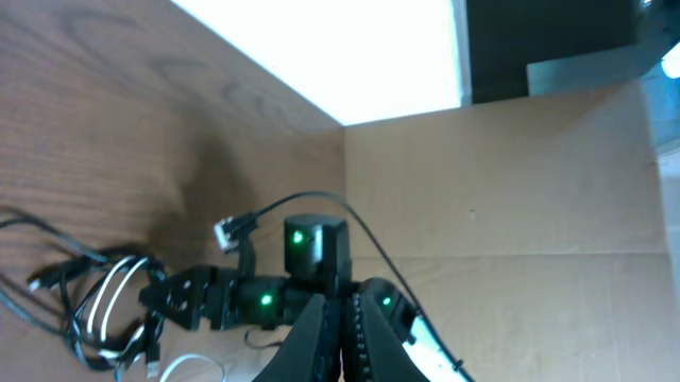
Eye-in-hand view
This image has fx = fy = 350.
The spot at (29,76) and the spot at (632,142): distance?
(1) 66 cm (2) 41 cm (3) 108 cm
3
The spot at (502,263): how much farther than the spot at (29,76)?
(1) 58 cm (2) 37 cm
1
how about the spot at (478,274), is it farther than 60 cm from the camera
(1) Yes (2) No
1
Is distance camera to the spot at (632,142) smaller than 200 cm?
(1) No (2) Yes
2
